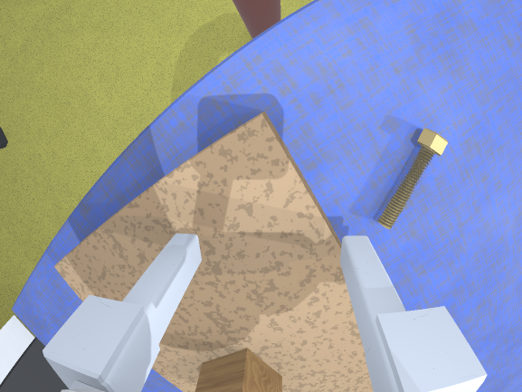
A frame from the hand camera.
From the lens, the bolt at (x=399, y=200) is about 14.6 centimeters away.
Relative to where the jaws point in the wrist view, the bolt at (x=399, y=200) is 1.5 centimeters up.
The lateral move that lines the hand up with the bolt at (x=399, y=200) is 7.1 centimeters to the right.
